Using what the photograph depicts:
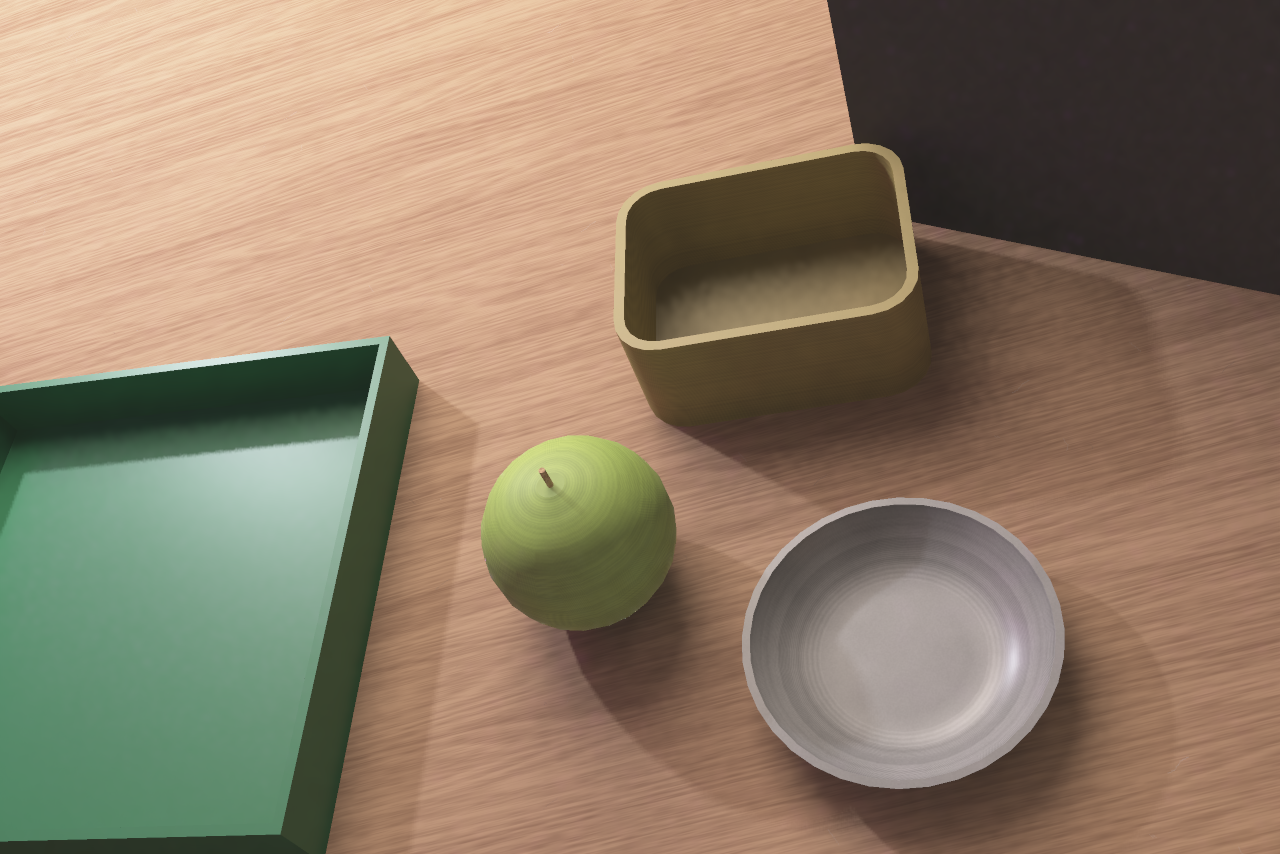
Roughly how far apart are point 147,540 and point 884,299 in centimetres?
35.9

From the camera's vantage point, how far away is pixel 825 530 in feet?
1.678

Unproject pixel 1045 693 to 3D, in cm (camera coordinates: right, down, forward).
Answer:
(13.8, 9.0, 45.0)

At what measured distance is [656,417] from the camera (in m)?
0.589

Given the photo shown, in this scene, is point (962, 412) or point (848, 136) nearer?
point (962, 412)

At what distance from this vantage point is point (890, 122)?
56.7cm

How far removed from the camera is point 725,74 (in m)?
0.708

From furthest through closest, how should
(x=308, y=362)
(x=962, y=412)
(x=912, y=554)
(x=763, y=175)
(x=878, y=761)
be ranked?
(x=308, y=362) > (x=763, y=175) > (x=962, y=412) > (x=912, y=554) > (x=878, y=761)

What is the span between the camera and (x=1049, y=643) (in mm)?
463

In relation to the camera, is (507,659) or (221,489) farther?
(221,489)

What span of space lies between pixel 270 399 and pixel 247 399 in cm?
1.2

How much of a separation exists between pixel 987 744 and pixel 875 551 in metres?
0.089

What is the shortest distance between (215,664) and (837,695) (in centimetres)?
27.0

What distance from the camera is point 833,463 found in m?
0.550

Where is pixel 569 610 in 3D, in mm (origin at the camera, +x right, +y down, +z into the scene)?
(-26, 68, 495)

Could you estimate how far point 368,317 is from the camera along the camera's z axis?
0.675 metres

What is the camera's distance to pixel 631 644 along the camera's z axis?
20.77 inches
